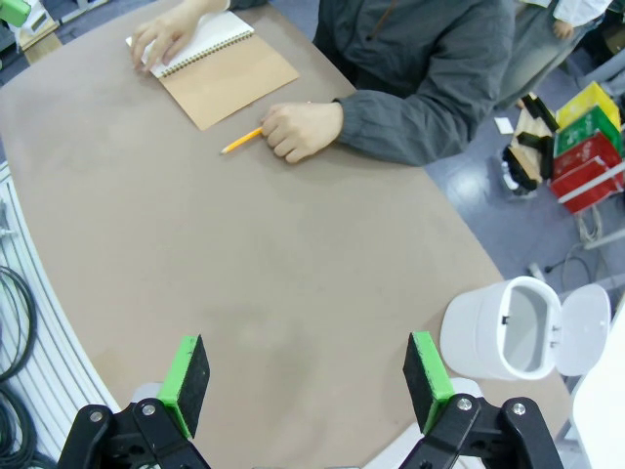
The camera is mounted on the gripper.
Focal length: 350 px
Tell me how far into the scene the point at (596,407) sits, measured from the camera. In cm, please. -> The point at (596,407) is at a depth of 54.5 centimeters.
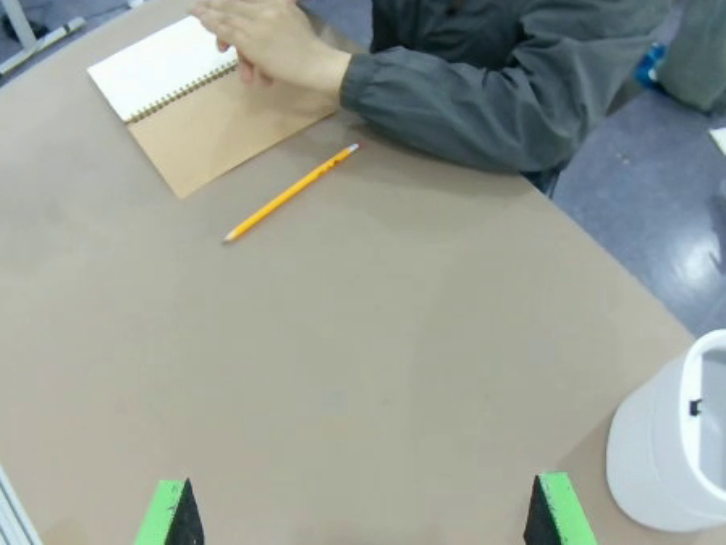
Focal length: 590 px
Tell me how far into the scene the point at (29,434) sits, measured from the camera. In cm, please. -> The point at (29,434) is at a depth of 46.9 centimeters.
